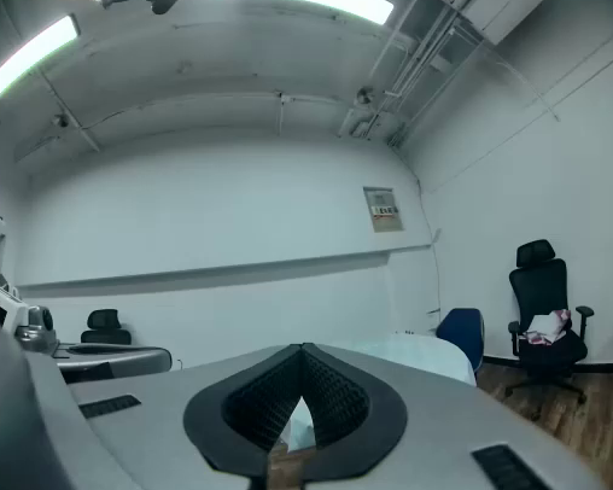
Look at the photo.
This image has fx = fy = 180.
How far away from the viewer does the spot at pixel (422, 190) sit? 2.06 m
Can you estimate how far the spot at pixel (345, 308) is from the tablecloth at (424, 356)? 0.96 m
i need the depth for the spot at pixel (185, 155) 1.53 m
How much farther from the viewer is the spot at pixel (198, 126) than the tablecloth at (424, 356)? 0.87 m
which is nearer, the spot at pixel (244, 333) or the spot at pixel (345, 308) The spot at pixel (244, 333)
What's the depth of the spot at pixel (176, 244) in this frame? 1.31 m
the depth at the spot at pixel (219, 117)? 1.57 m
